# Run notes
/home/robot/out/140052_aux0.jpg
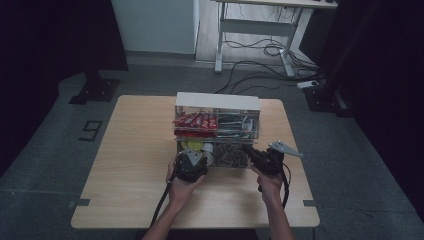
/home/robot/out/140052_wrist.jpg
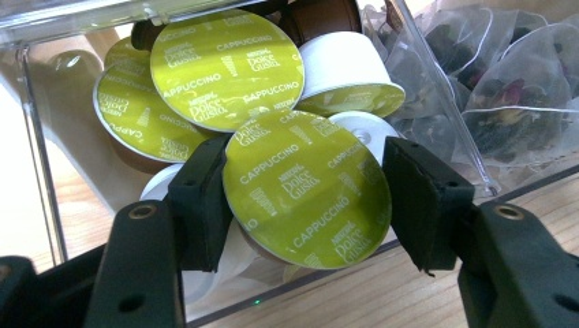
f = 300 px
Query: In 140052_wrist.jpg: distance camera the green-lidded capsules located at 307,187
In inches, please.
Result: 3.0
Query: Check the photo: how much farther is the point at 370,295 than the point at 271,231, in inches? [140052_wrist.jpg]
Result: 3.2
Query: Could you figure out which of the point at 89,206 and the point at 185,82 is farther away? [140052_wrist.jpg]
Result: point at 89,206
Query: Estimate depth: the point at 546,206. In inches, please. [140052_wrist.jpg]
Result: 6.9
